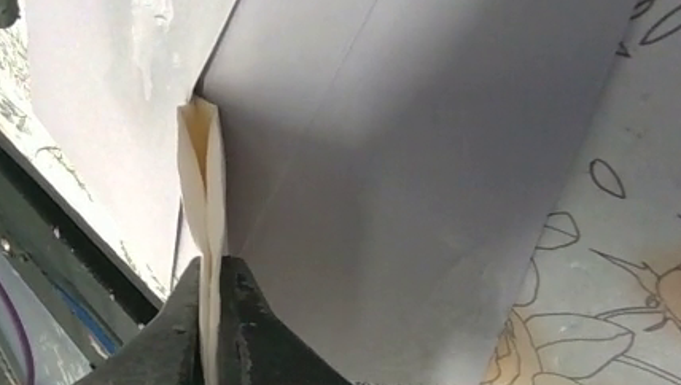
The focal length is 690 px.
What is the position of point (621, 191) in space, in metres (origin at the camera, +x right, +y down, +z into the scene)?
(0.037, 0.000, 0.099)

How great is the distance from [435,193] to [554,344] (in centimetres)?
3.2

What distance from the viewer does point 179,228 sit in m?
0.21

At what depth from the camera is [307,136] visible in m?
0.14

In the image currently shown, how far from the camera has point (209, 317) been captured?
0.10 meters

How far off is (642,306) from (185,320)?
0.07m

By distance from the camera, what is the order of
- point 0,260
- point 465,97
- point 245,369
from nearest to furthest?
point 245,369 < point 465,97 < point 0,260

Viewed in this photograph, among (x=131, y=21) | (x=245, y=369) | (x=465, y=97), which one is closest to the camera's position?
(x=245, y=369)

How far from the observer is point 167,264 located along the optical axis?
23.8cm

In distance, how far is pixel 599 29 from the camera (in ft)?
0.29

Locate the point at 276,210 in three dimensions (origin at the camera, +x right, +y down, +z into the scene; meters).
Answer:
(-0.016, 0.004, 0.165)

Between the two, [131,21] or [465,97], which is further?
[131,21]

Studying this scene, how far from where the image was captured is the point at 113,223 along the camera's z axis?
0.26m

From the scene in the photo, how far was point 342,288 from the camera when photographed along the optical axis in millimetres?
162

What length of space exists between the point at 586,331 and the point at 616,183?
2.9 cm

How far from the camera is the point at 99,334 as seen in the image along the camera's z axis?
0.36 m

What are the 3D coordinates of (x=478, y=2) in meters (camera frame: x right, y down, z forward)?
(0.018, -0.026, 0.099)

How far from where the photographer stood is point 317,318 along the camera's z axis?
177mm

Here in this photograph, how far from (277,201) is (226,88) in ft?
0.10

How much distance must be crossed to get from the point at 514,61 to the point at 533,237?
3.0 centimetres

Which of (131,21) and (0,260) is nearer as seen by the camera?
(131,21)

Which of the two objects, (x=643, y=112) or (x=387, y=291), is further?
(x=387, y=291)

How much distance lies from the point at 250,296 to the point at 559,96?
5.5 centimetres
